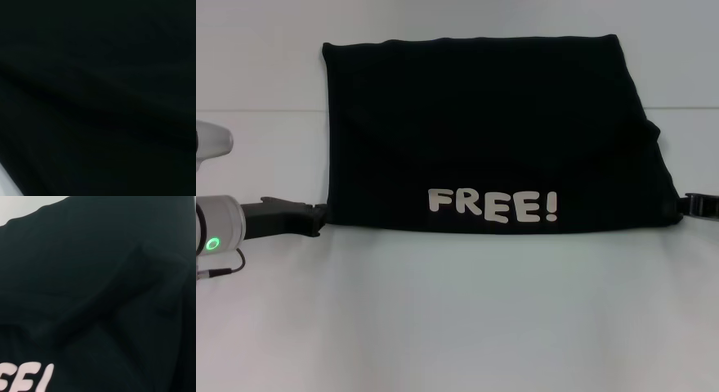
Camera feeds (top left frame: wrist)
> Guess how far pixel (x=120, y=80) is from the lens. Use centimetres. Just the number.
34.8
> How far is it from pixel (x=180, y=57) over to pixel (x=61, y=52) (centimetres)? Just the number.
11.6
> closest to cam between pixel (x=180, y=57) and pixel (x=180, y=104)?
pixel (x=180, y=104)
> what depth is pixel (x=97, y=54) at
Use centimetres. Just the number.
38.7
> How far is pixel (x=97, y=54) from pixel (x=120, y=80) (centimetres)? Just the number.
5.0
